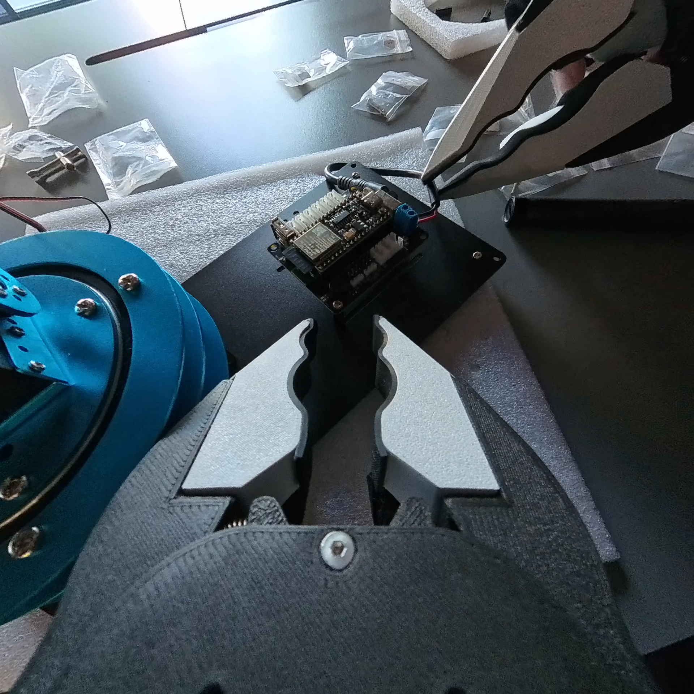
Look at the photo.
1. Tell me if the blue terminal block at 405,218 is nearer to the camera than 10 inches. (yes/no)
yes
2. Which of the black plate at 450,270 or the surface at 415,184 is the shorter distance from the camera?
The black plate at 450,270 is nearer the lens.
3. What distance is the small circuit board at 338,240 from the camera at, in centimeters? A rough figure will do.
Looks like 14 centimeters.
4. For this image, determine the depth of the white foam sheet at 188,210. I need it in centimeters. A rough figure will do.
Around 22 centimeters.
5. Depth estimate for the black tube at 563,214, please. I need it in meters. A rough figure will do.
That's 0.18 meters.
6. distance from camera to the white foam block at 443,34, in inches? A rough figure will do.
The camera is 10 inches from the white foam block at 443,34.
